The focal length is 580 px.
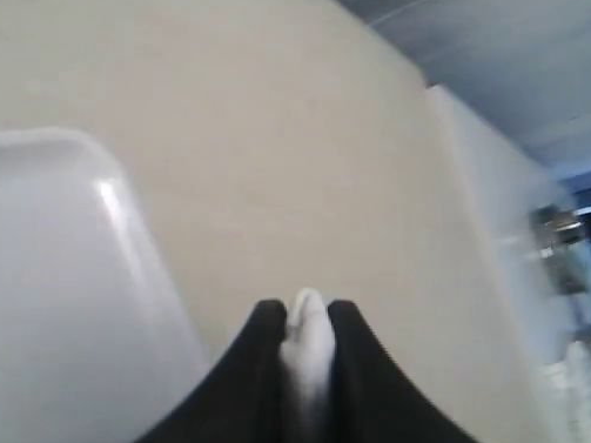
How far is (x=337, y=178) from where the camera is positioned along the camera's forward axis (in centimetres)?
53.8

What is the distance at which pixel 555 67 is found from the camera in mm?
1262

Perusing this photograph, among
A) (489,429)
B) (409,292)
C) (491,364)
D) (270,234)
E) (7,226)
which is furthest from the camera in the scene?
(491,364)

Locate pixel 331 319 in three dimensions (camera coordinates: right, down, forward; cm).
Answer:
(0.7, 1.8, 10.8)

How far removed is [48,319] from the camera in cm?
24.5

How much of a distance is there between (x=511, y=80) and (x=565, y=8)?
259 millimetres

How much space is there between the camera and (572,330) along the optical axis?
1.254 meters

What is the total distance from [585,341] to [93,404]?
46.52 inches

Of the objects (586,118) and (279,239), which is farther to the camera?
(586,118)

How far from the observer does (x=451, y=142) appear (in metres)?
0.935

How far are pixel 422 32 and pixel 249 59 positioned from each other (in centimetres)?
64.6

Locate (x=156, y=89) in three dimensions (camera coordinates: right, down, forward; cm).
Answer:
(-8.5, -8.1, 35.4)

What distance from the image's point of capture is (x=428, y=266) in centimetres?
67.5

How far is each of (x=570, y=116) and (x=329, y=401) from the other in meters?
1.686

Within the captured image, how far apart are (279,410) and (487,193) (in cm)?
97.6

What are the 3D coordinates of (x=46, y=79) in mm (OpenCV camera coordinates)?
(-121, -69, 282)

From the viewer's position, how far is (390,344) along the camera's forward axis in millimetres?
520

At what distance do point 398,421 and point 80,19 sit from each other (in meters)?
0.305

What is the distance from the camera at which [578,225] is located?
121.7 cm

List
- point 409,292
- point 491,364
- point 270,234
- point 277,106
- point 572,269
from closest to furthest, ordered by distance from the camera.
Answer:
point 270,234 → point 277,106 → point 409,292 → point 491,364 → point 572,269

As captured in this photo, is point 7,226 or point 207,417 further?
point 7,226

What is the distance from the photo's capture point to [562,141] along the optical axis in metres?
1.765

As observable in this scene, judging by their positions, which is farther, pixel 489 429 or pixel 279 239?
pixel 489 429
